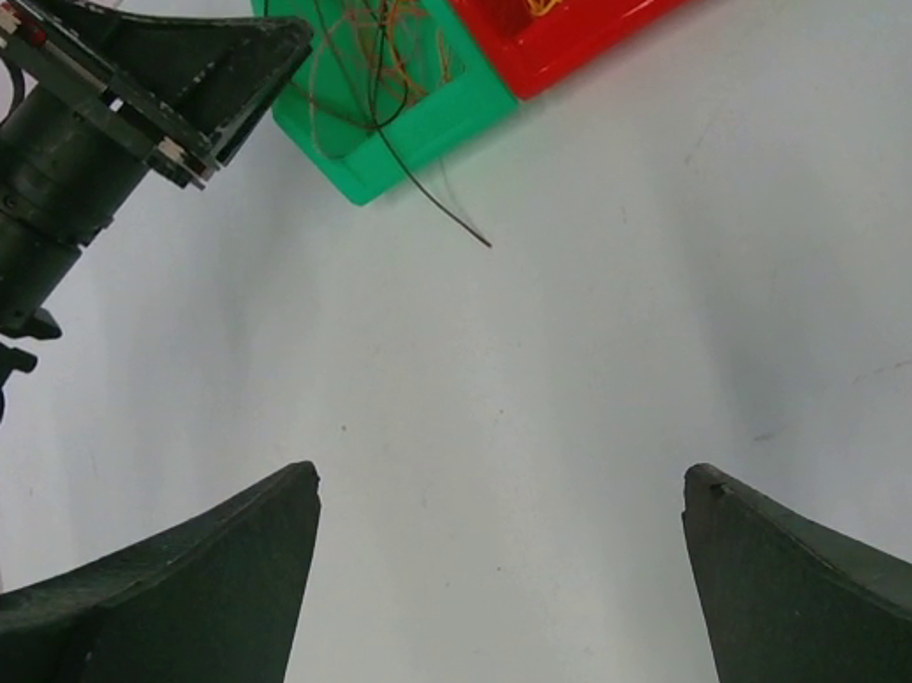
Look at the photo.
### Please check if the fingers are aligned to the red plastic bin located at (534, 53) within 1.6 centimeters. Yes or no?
No

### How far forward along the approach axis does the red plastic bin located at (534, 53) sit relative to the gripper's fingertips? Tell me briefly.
Something like 25.3 centimeters.

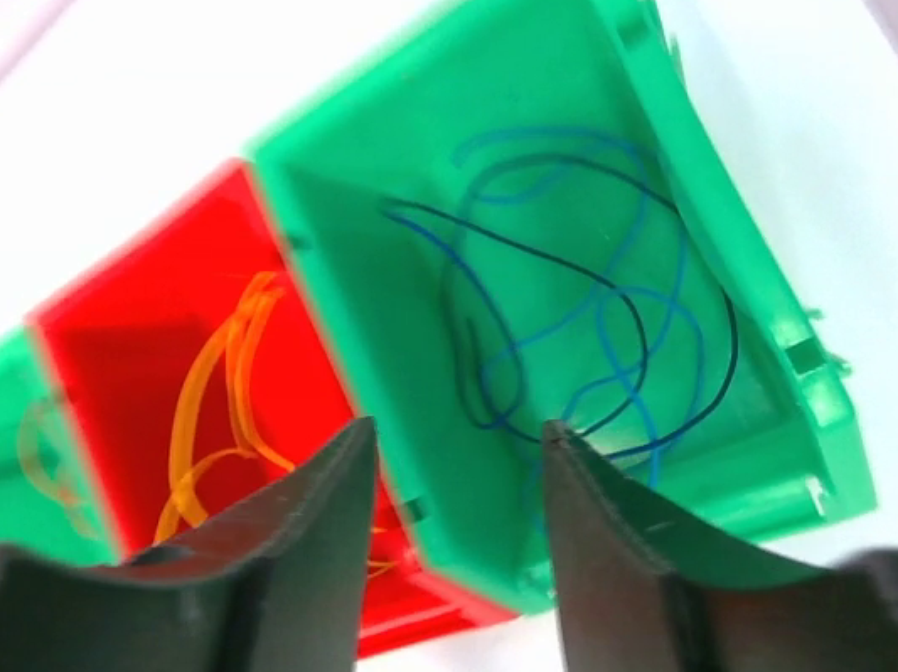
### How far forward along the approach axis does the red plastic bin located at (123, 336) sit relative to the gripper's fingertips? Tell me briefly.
Something like 9.6 centimeters.

